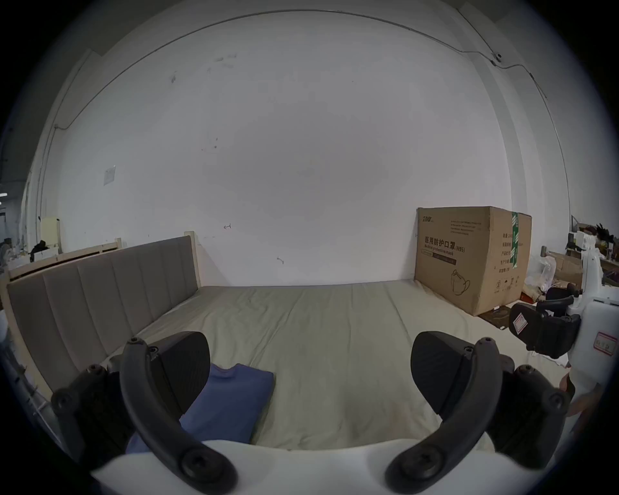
how far away is point (278, 201) from the camera in this shot
About 106.5 centimetres.
how far away is point (287, 140) from the camera in this shot
About 99.8 centimetres.
how far away is point (389, 163) from the camera in this shot
About 103.4 centimetres.
how far away is point (289, 151) from the camera in this shot
About 101.3 centimetres.
how far away is point (276, 254) from the camera in this shot
About 111.3 centimetres.
how far away is point (159, 315) from the camera in this shot
About 65.2 centimetres.
